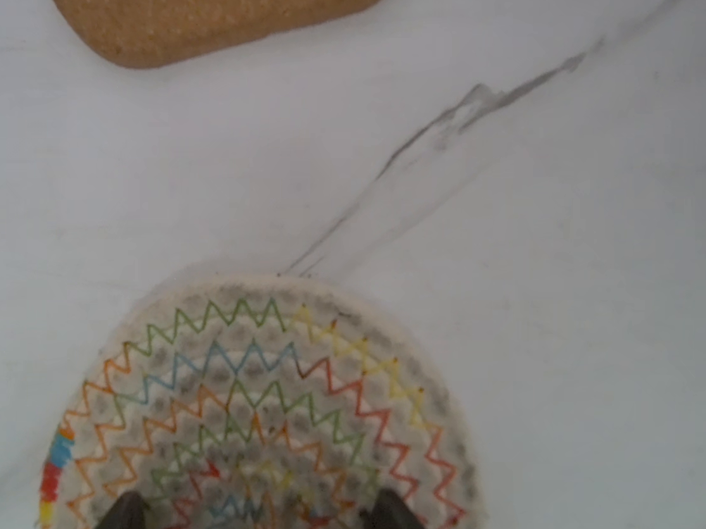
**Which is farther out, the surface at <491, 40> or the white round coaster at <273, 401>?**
Farther: the surface at <491, 40>

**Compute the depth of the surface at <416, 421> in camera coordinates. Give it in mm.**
About 103 mm from the camera.

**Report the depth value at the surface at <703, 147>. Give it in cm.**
Estimated at 12.3 cm.

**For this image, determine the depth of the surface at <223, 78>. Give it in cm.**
About 10.0 cm from the camera.

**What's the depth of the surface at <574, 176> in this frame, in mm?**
117 mm, roughly.

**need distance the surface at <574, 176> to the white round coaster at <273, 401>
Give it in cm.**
About 8.7 cm, straight-line.

